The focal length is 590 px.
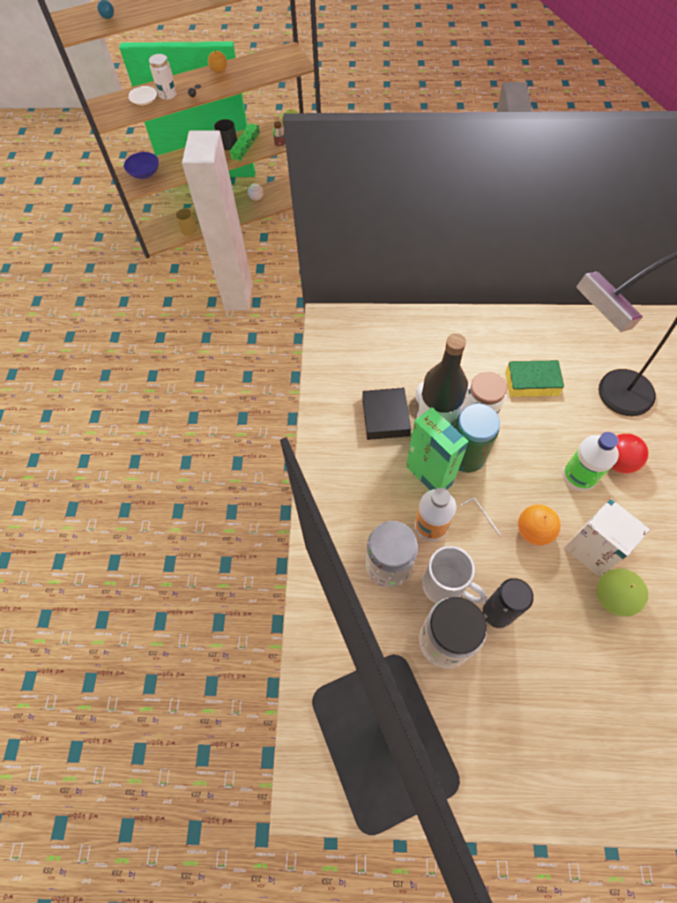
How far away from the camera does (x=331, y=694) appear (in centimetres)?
94.6

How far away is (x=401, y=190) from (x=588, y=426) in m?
0.585

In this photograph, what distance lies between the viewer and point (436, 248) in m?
1.223

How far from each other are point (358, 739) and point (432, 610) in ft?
0.778

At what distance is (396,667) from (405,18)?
12.604 ft

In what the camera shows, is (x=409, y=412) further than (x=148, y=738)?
No

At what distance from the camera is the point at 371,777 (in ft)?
2.924

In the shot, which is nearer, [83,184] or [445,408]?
[445,408]

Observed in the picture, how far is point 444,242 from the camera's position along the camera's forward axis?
121.0 cm

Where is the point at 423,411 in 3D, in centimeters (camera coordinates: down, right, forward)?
(-7.2, 15.2, 105.0)

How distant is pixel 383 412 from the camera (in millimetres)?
1159

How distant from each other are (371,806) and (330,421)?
26.44 inches

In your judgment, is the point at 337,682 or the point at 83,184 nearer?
the point at 337,682

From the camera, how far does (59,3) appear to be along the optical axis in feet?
8.847

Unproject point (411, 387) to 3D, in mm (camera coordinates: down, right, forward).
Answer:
(-133, 151, 1220)

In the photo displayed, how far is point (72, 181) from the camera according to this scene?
9.429 feet

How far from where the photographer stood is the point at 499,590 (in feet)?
2.936
